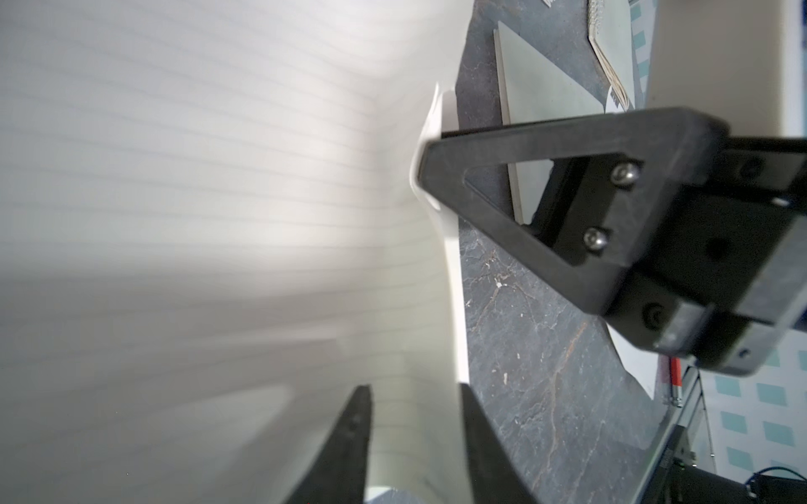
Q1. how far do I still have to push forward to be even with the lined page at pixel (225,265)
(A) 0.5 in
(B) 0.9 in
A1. (A) 0.5 in

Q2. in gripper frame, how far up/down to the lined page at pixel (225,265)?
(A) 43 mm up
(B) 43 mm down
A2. (A) 43 mm up

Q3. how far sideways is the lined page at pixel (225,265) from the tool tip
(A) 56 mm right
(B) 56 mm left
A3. (B) 56 mm left

